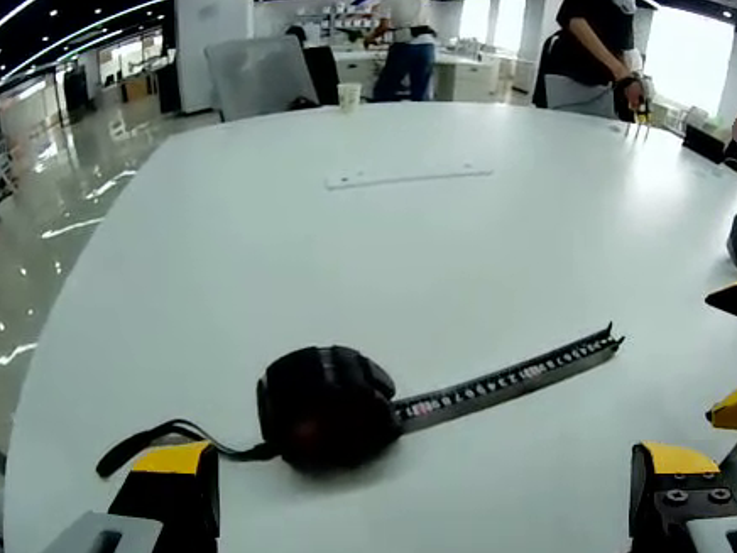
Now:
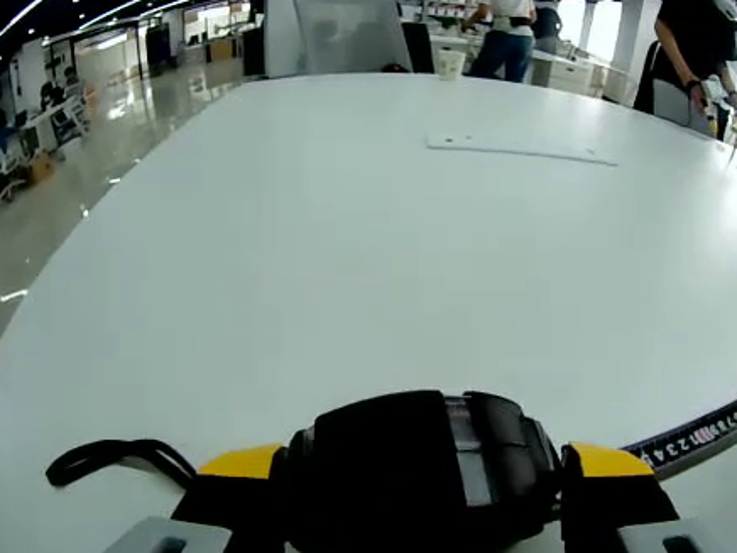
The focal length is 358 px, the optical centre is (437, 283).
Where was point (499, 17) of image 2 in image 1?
[400, 29]
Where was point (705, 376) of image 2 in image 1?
[545, 337]
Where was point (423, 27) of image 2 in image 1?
[327, 50]
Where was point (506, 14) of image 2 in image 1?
[406, 25]
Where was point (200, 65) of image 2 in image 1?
[117, 105]
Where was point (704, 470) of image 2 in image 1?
[541, 403]
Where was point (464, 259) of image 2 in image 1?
[354, 280]
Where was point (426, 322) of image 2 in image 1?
[330, 327]
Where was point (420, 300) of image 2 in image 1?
[325, 313]
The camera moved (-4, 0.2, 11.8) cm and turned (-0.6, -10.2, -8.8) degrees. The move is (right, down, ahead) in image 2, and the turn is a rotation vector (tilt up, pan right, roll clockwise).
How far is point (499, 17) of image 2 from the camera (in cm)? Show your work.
Same point in image 1: (400, 29)
Lens distortion: too large to triangulate
Depth by eye ≈ 212.0 cm
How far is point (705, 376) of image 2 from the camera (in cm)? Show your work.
Same point in image 1: (545, 337)
Lens distortion: too large to triangulate
Depth by eye ≈ 20.2 cm
